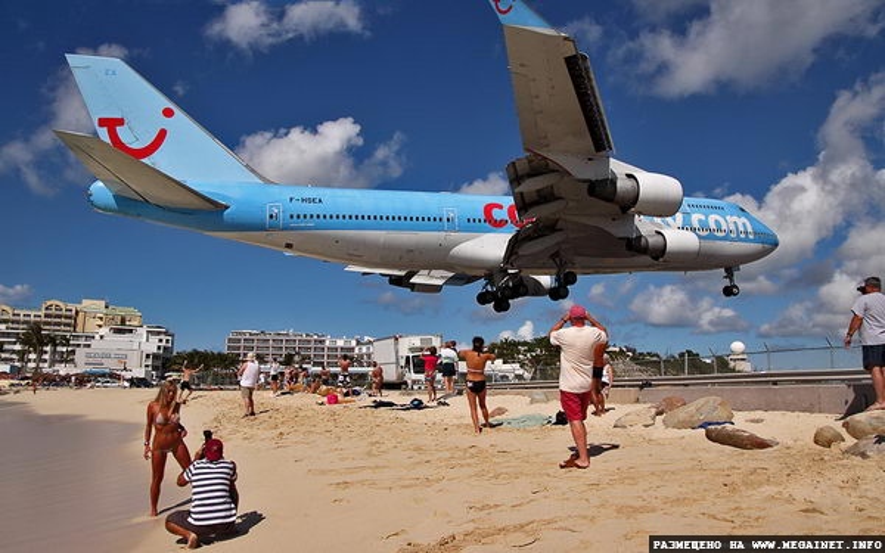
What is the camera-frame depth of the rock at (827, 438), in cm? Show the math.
Edge pixels: (813, 439), (845, 439)
Physical size across the view: about 35.9 cm
Apparent size = 845 - 813 = 32 px
Focal length: about 630 px
Distance from the camera = focal length * physical size / apparent size = 630 * 35.9 / 32 = 706.8 cm
